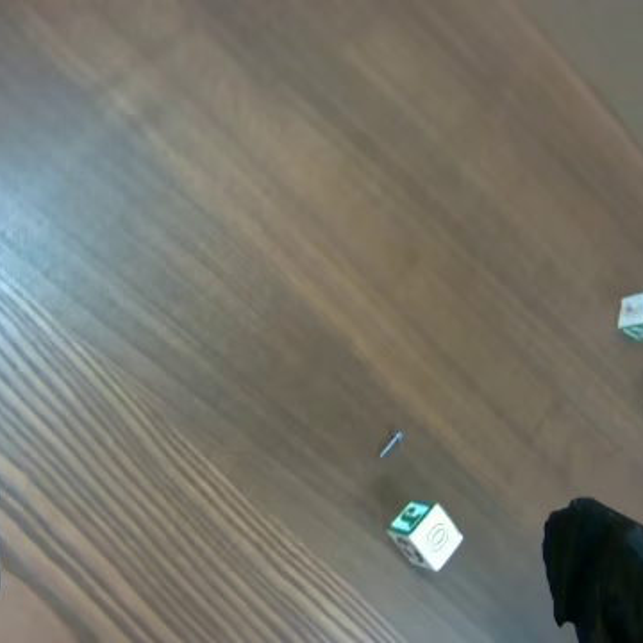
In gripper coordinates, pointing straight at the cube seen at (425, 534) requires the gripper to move down.
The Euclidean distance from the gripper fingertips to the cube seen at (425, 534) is 30 cm.
